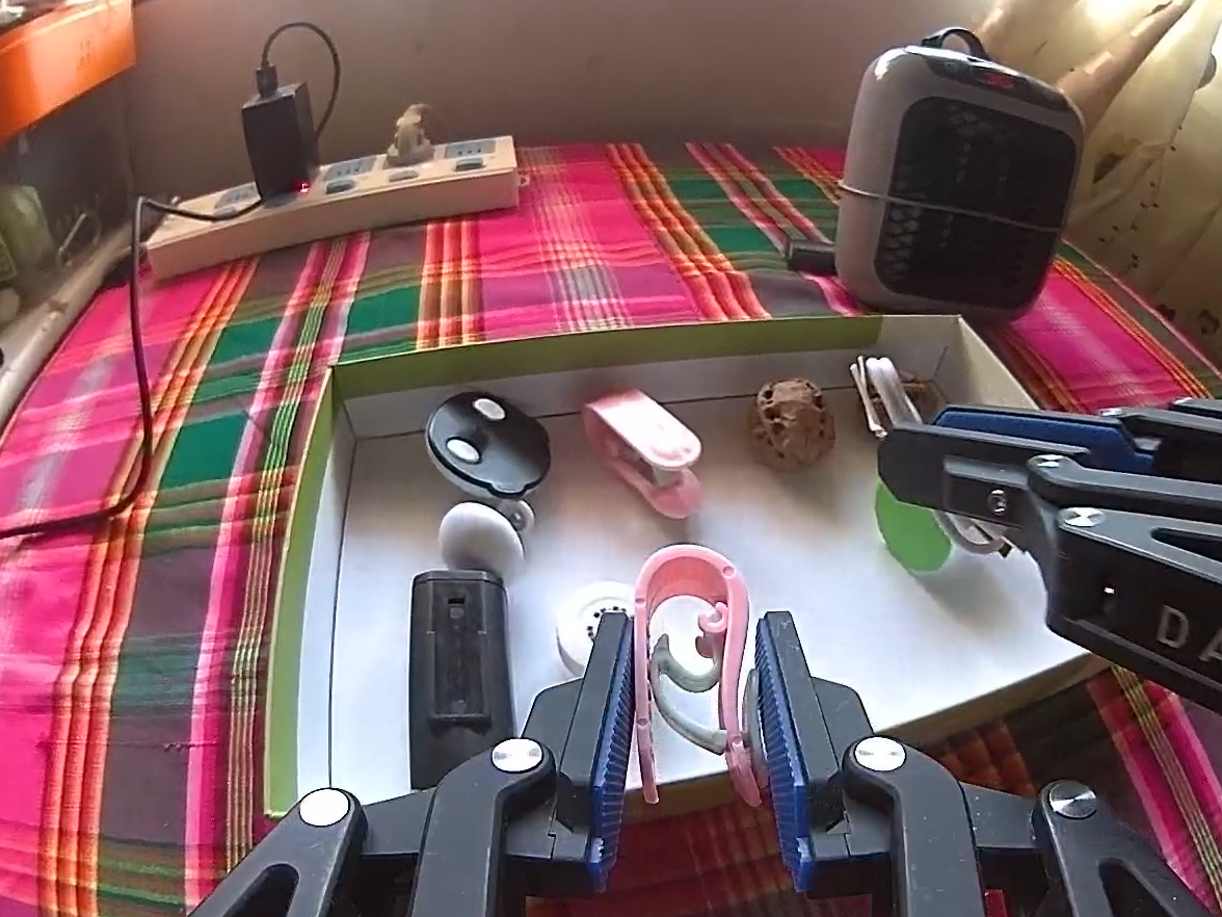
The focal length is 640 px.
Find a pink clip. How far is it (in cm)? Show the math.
Position in the image: (643, 444)
Edge pixels: (597, 400), (700, 496)
Size in pixels = √((700 − 597)² + (496 − 400)²) = 141 px
Physical size ≈ 4.4 cm
Distance = focal length × physical size ÷ size in pixels = 640 × 4.4 ÷ 141 = 20.0 cm
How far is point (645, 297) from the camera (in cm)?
28.8
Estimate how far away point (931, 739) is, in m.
0.138
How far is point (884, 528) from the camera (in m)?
0.195
